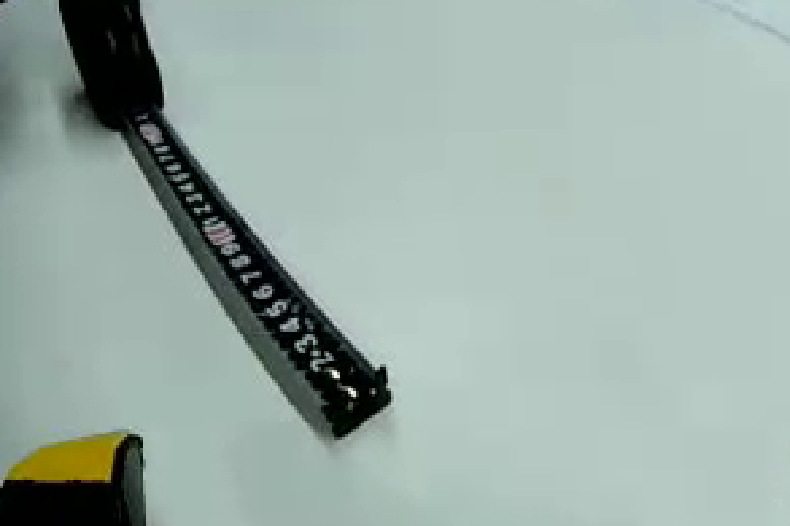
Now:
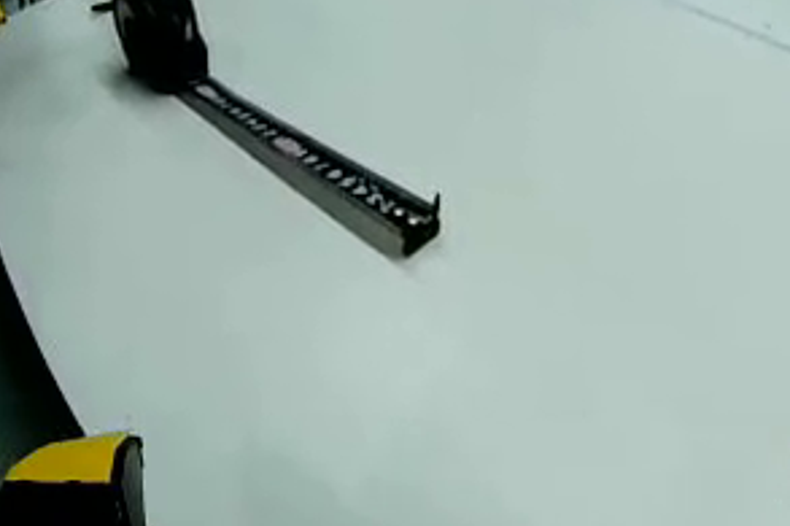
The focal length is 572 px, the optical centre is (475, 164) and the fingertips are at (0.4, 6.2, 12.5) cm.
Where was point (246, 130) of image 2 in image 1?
[173, 190]
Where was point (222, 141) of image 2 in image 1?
[149, 198]
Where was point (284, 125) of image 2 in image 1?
[216, 182]
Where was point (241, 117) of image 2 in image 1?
[172, 169]
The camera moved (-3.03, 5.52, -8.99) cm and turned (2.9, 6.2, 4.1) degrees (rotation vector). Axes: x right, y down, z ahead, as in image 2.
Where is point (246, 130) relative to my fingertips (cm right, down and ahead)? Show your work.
Match in image 1: (173, 190)
Lens distortion: too large to triangulate
Depth ≈ 31.3 cm
Right of the camera ≈ -13.3 cm
Down from the camera ≈ -2.0 cm
Offset = (right, down, depth) − fingertips = (-13.3, -2.0, 31.3) − (0.4, 6.2, 12.5) = (-13.7, -8.2, 18.8) cm
Between the fingers? no
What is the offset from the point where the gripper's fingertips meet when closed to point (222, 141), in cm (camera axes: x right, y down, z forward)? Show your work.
Match in image 1: (149, 198)
Lens distortion: too large to triangulate
Depth ≈ 31.9 cm
Right of the camera ≈ -15.1 cm
Down from the camera ≈ -1.4 cm
Offset = (right, down, depth) − fingertips = (-15.1, -1.4, 31.9) − (0.4, 6.2, 12.5) = (-15.5, -7.6, 19.4) cm
Between the fingers? no
